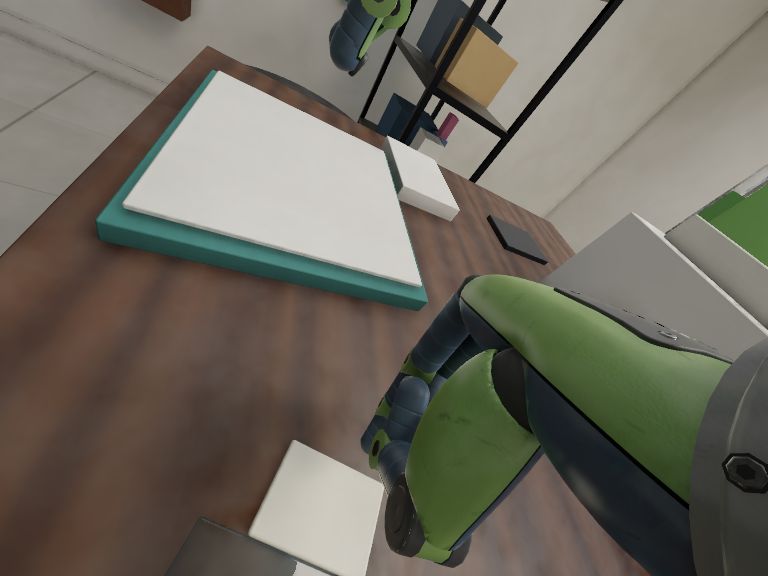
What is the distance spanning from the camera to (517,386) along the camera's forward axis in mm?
71

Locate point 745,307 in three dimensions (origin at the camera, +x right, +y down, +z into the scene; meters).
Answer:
(0.394, 0.021, 0.322)

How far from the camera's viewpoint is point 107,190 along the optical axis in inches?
9.36

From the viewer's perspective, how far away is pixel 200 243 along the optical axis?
226 mm

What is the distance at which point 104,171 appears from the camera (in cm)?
24.7

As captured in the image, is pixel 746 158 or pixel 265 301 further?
pixel 746 158

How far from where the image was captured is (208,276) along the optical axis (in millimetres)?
234

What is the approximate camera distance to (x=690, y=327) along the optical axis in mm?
335

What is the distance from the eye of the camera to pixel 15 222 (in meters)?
0.912

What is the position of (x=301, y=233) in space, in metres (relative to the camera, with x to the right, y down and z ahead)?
(-0.077, -0.051, 0.277)

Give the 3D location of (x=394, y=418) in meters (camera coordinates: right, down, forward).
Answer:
(0.005, 0.059, 0.134)

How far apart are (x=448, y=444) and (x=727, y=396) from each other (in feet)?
0.178

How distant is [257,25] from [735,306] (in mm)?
2049

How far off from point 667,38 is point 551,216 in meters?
1.256

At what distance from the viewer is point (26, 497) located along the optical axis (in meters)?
0.127

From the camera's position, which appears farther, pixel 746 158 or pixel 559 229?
pixel 559 229

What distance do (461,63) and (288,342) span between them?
1.170 meters

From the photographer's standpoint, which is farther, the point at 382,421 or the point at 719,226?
the point at 719,226

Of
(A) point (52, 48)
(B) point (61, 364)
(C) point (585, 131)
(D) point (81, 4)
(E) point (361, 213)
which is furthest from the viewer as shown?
(C) point (585, 131)

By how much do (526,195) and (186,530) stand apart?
287.3cm

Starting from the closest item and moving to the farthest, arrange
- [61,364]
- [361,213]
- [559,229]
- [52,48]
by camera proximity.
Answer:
[61,364]
[361,213]
[52,48]
[559,229]

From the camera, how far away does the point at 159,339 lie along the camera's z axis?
0.623 ft

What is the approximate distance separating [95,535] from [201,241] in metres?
0.175
